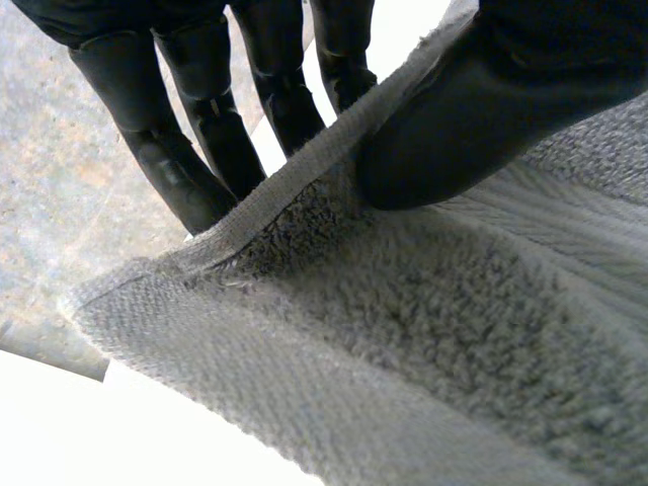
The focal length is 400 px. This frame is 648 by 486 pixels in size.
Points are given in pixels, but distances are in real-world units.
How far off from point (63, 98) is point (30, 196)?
0.13 m

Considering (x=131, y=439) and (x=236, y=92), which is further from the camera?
(x=236, y=92)

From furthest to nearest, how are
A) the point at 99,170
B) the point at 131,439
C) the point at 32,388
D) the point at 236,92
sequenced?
the point at 236,92, the point at 99,170, the point at 32,388, the point at 131,439

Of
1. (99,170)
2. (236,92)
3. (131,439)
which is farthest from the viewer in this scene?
(236,92)

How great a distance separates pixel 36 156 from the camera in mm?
500

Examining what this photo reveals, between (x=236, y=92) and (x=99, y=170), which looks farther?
(x=236, y=92)

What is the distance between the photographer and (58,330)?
21.44 inches

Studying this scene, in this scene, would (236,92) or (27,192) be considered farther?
(236,92)

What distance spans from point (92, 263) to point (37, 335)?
11.8 cm

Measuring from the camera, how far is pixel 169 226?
593 millimetres

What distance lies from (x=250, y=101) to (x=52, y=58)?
0.849 ft

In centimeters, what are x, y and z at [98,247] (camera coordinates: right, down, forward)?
(-31.6, 0.2, 55.2)

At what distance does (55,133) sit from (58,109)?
0.03 m

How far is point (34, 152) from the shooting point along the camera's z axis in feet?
1.63

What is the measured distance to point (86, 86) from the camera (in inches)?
20.20

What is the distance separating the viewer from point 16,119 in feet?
1.59

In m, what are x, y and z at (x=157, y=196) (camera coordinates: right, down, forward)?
(-0.245, -0.072, 0.579)

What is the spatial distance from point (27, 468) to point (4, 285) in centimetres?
26.1

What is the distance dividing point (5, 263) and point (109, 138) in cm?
20.8

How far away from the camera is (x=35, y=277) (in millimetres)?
522

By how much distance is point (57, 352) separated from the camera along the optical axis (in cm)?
54.8

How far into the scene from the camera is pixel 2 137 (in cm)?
48.0

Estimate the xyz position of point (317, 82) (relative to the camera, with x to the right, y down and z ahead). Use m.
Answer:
(-0.010, -0.208, 0.503)
